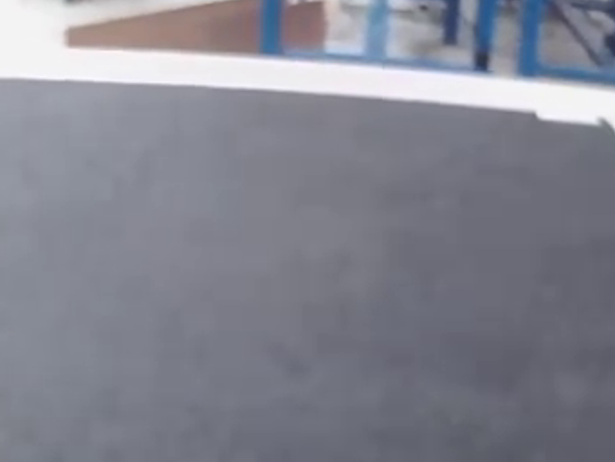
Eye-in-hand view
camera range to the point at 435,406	49.7 cm
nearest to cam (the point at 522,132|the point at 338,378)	the point at 338,378
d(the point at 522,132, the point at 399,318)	40.5 cm
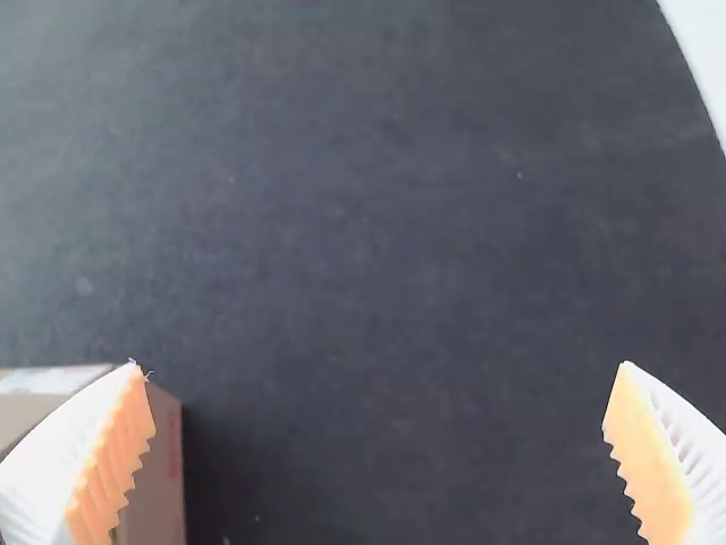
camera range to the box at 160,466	34.7 cm
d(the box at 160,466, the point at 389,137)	29.1 cm
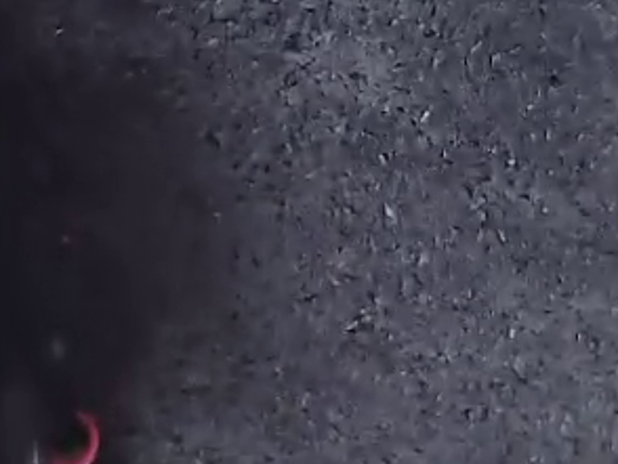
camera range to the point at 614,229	13.8 cm
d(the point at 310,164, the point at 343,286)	1.6 cm
